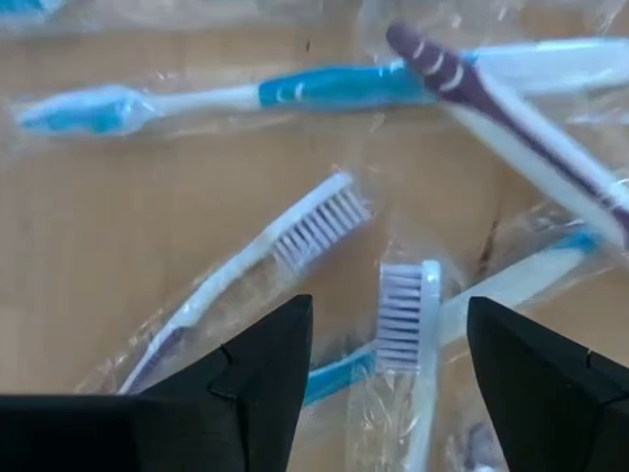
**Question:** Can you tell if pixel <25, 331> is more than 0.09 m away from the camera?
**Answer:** yep

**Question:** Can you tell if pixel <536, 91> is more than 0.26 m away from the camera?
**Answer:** nope

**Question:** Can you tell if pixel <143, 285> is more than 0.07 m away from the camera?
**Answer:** yep

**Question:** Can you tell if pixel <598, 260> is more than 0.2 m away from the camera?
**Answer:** nope

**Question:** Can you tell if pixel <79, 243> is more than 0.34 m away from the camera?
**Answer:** nope

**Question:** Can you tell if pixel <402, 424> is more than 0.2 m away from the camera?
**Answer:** nope

